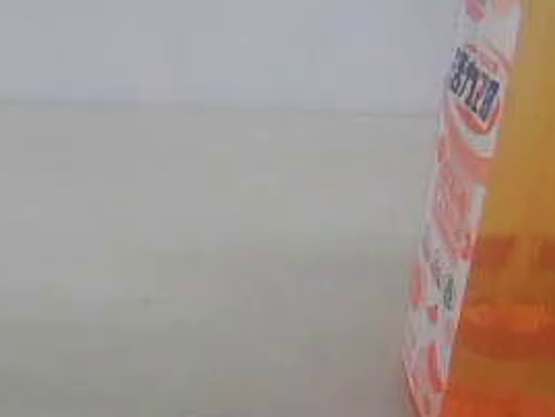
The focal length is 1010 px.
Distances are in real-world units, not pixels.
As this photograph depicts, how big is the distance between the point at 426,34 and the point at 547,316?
0.35 metres

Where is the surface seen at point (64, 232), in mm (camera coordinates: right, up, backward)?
(-111, -13, -531)

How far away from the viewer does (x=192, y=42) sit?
2.175 ft

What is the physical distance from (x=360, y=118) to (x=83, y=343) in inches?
11.88

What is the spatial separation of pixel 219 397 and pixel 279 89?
31.4cm

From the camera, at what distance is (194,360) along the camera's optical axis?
17.20 inches

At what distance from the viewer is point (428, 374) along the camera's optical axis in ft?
1.30

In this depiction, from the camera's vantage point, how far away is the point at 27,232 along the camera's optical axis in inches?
20.82

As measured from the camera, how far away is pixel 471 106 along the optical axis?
34.6cm

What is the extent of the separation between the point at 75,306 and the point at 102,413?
80 millimetres

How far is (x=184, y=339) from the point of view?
1.478 ft

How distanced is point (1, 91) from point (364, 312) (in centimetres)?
32.2

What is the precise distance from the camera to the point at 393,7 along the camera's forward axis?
661 millimetres

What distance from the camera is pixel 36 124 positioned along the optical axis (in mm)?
651

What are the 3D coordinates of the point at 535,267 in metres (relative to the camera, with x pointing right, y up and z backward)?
(0.087, -0.020, -0.344)

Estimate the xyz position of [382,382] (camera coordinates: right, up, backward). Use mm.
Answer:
(45, -75, -430)

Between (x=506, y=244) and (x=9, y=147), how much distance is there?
1.212 ft

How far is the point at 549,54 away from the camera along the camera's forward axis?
12.22 inches
